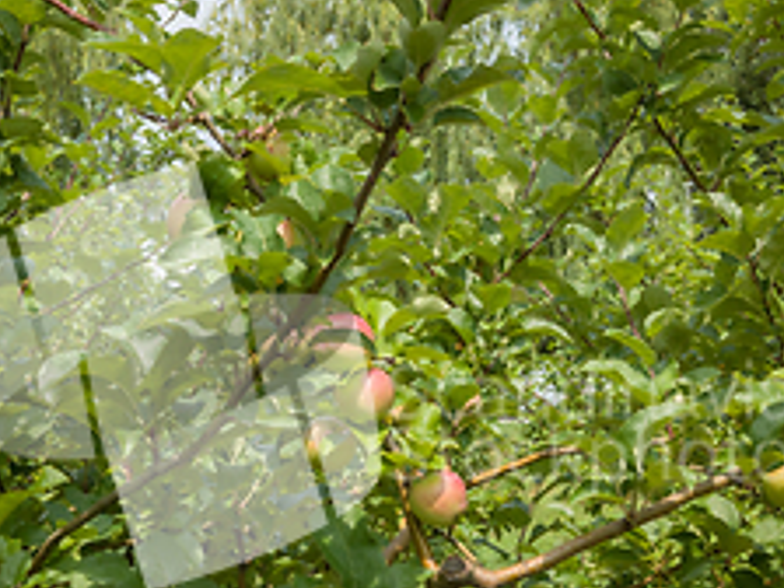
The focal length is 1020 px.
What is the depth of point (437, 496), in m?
1.207
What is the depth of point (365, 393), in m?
1.188
